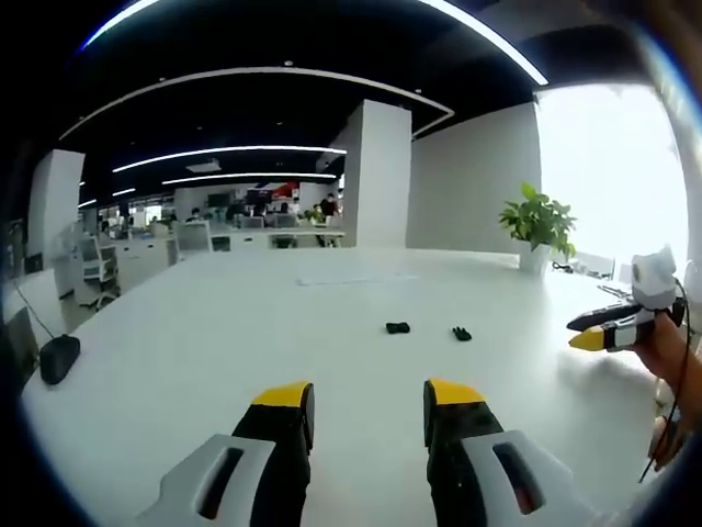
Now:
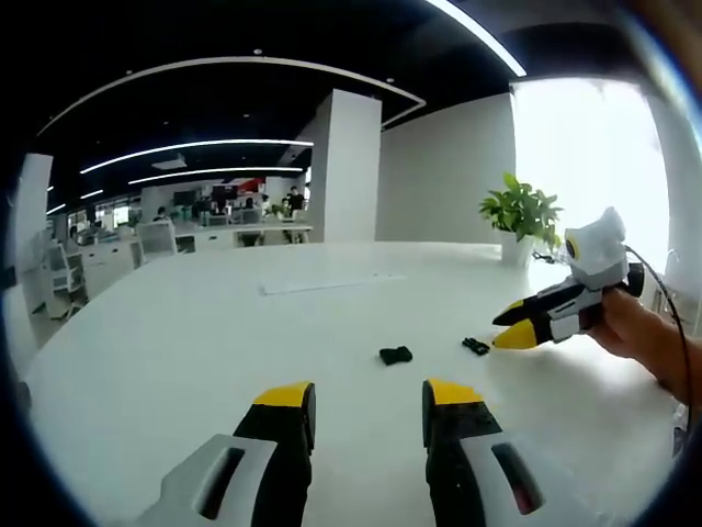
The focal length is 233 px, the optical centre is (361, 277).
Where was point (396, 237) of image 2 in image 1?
[426, 245]
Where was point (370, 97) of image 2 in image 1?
[399, 107]
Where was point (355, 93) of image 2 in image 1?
[385, 103]
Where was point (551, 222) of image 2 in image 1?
[565, 231]
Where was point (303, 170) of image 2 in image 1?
[336, 177]
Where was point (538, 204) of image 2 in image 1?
[552, 215]
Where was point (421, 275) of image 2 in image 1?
[437, 277]
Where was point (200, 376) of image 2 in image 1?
[250, 335]
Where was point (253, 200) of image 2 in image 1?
[288, 205]
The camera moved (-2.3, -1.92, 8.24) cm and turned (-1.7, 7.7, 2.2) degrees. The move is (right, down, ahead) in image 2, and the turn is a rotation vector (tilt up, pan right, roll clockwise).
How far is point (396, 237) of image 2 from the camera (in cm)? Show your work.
Same point in image 1: (426, 245)
Lens distortion: small
With the camera's turn undone = (426, 245) rotated by (1.7, -7.7, -2.2) degrees = (392, 237)
Parallax in x = 392 − 396 = -4 px, too small to triangulate
Estimated depth ≈ 346.3 cm
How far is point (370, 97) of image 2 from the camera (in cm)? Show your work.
Same point in image 1: (399, 107)
Lens distortion: too large to triangulate
Estimated depth ≈ 234.9 cm
